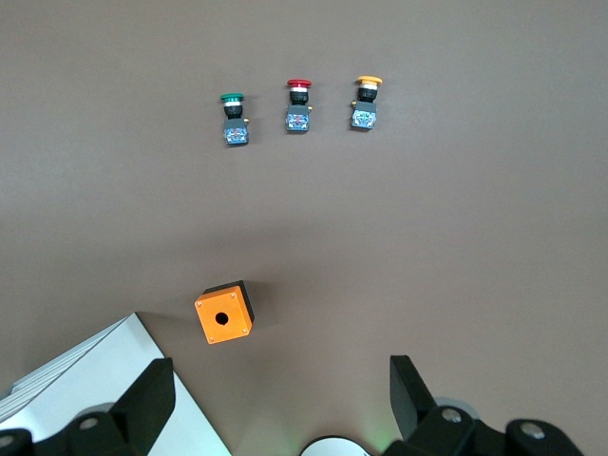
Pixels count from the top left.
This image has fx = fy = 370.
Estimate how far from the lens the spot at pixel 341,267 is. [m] About 0.647 metres.
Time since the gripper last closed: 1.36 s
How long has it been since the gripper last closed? It has been 1.36 s since the gripper last closed.
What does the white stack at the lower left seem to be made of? It seems to be made of paper or thin card.
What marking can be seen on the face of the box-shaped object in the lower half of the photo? It has a round black spot or hole in the middle.
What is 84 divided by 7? 84 divided by 7 is 12.
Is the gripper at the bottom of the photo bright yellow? No, it's black.
